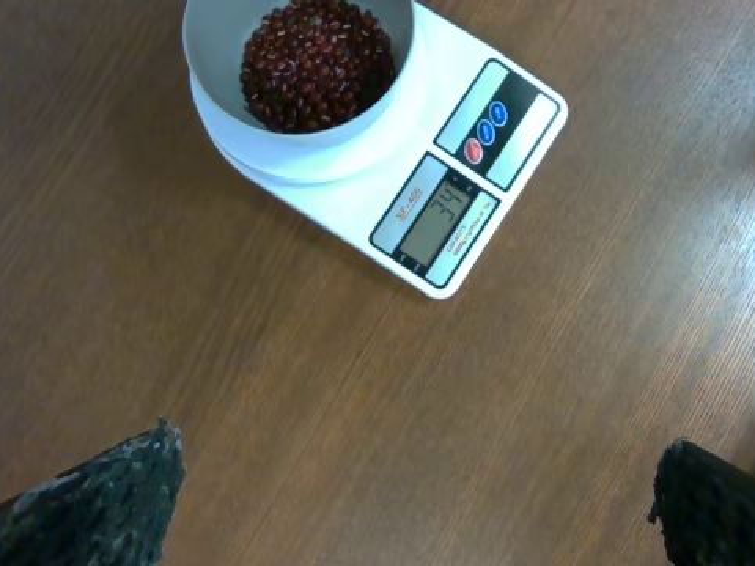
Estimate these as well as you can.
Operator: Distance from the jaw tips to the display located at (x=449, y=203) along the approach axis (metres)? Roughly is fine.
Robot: Close to 0.24 metres.
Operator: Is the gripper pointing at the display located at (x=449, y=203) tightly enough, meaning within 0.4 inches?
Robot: no
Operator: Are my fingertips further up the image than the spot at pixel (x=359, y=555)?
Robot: Yes.
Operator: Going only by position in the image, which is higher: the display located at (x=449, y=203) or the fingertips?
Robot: The display located at (x=449, y=203) is higher in the image.
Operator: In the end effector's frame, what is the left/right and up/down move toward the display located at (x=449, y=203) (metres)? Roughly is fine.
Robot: You'd move 0.01 metres right and 0.02 metres down.
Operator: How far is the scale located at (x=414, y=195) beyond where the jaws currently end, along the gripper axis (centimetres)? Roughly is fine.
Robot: About 24 centimetres along the axis.
